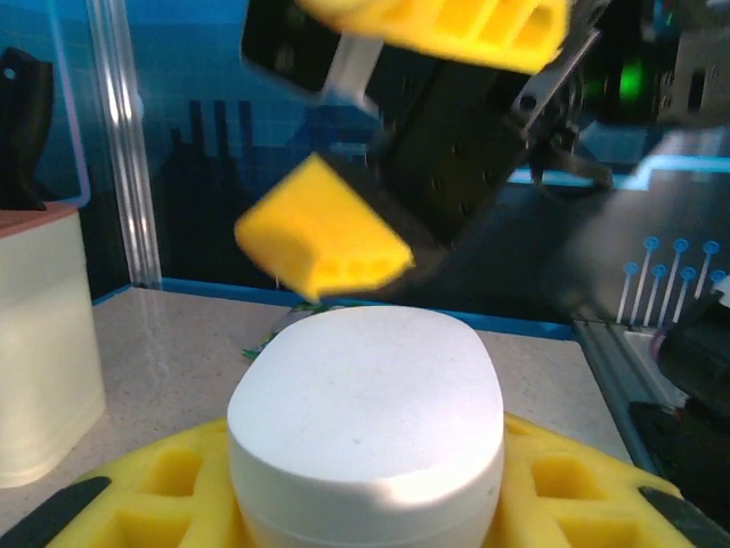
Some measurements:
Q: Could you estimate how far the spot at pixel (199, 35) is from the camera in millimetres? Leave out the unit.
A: 656
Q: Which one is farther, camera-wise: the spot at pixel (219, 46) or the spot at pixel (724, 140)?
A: spot at pixel (219, 46)
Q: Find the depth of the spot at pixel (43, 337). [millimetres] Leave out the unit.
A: 342
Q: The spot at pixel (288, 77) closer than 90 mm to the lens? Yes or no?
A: No.
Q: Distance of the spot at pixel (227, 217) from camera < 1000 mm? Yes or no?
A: Yes.
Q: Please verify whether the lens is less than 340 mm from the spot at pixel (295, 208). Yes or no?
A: Yes.
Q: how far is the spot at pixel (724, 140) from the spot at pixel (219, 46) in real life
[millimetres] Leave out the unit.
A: 693
